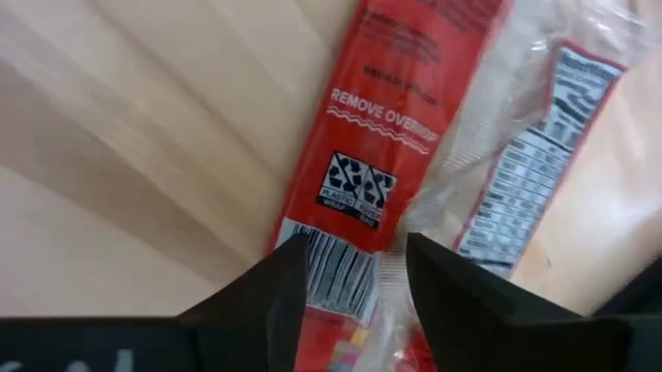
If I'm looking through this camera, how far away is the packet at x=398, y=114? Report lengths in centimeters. The camera is 9.9 centimeters from the packet at x=398, y=114.
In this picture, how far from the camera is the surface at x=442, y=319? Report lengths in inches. Approximately 3.2 inches.
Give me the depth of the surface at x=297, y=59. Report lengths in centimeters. 9.4 centimeters from the camera.
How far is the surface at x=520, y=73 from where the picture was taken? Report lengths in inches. Approximately 4.4 inches.
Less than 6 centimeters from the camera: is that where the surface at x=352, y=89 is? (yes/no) No.
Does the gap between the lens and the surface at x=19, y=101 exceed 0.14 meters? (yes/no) No.
